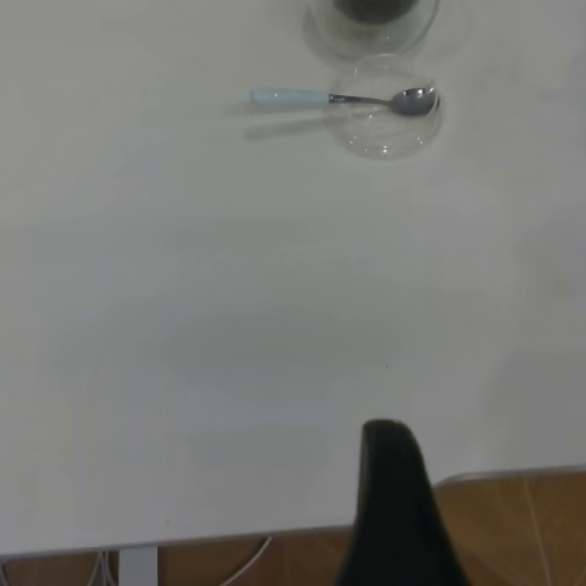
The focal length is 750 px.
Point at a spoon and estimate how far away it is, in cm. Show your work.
Pixel: (416, 100)
Edge pixels: (250, 101), (436, 101)
Span in the image = 436 - 250 = 186 px
Physical span ≈ 14.1 cm
Distance from the camera = focal length · physical span / span in the image = 750 · 14.1 / 186 = 56.9 cm
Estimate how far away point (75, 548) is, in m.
0.45
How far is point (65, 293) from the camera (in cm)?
51.4
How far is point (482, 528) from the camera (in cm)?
111.0
